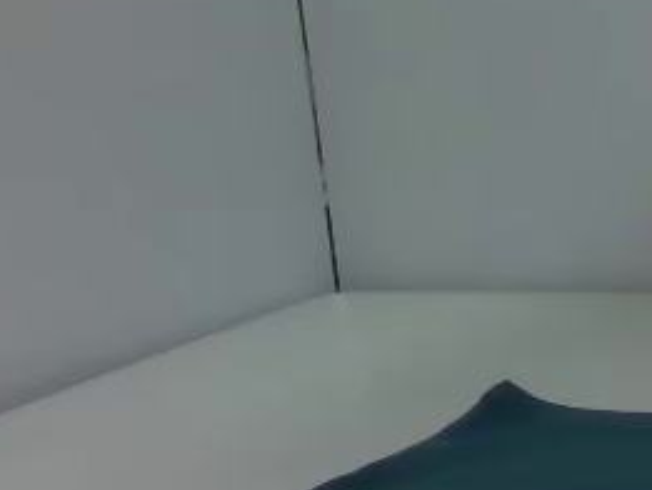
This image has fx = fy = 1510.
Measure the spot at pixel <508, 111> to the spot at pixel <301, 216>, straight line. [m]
Estimated: 0.220 meters.
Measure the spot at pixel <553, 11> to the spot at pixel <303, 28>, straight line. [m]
Estimated: 0.254 meters.
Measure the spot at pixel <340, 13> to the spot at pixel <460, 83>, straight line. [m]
Estimated: 0.133 meters.
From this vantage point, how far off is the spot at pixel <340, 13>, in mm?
Maybe 1269 millimeters.
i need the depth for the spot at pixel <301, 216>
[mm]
I'd say 1300 millimeters.
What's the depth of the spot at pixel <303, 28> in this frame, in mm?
Maybe 1301 millimeters.
